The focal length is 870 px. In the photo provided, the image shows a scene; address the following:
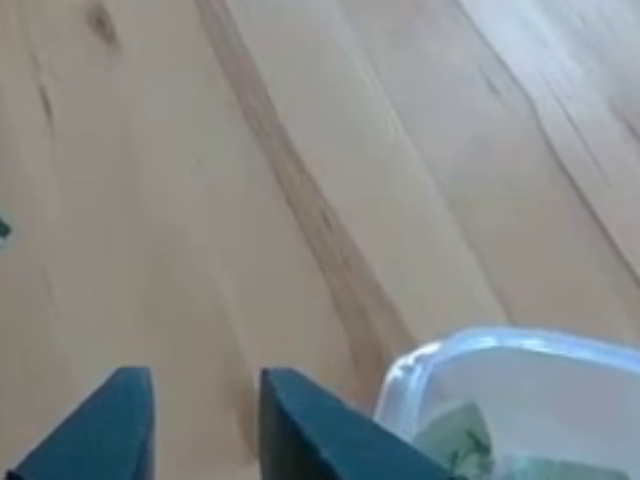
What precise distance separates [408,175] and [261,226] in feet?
0.19

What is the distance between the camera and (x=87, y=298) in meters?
0.23

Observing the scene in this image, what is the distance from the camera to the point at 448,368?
21.9 centimetres

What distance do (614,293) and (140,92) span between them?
0.17 m

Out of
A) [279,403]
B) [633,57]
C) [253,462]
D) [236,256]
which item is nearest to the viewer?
[279,403]

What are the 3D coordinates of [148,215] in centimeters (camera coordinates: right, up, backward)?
(-5.1, 0.7, -25.6)

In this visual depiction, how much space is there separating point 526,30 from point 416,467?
0.31 metres

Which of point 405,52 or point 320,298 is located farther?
point 405,52

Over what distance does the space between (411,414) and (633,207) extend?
0.16 meters

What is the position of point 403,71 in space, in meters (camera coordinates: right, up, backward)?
(0.028, 0.060, -0.326)

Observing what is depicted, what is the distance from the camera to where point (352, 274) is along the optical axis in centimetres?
27.2

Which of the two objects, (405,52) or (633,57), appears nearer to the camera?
(405,52)

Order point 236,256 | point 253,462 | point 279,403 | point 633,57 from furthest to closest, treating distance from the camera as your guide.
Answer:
point 633,57 → point 236,256 → point 253,462 → point 279,403

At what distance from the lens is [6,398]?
21.2 centimetres

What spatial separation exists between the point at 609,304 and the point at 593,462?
5.7 centimetres

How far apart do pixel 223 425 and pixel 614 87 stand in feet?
0.71

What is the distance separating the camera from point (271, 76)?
0.30 metres

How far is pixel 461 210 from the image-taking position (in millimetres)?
302

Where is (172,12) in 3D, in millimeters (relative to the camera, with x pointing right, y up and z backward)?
(-52, 79, -302)

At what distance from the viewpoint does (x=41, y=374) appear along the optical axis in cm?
21.9

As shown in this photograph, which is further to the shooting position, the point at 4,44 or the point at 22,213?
the point at 4,44

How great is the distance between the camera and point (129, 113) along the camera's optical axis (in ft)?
0.90

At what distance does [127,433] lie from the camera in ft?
0.27
